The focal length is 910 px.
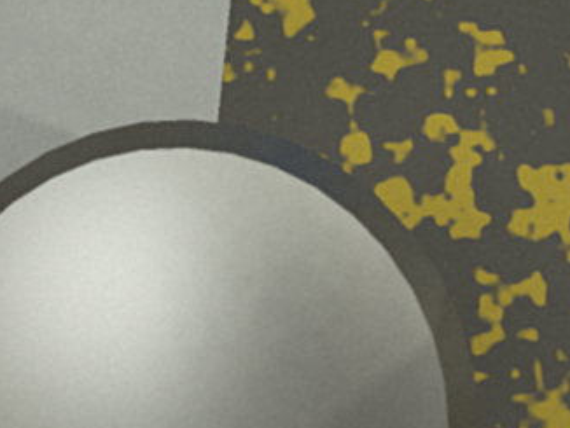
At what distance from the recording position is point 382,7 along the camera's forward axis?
8.93 inches

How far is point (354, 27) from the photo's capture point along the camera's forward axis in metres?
0.226

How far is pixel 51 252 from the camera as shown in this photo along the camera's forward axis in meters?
0.099

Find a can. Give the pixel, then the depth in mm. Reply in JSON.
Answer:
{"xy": [177, 362], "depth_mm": 98}

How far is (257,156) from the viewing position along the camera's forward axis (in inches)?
3.97

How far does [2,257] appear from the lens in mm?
99

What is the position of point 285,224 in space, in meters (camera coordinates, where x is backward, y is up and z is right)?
(-0.100, -0.001, 0.000)

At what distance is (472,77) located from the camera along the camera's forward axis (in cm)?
22.5

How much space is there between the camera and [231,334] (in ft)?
0.324

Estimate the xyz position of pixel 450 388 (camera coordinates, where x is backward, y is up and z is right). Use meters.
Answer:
(-0.099, -0.018, 0.017)

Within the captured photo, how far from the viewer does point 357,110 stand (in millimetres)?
225
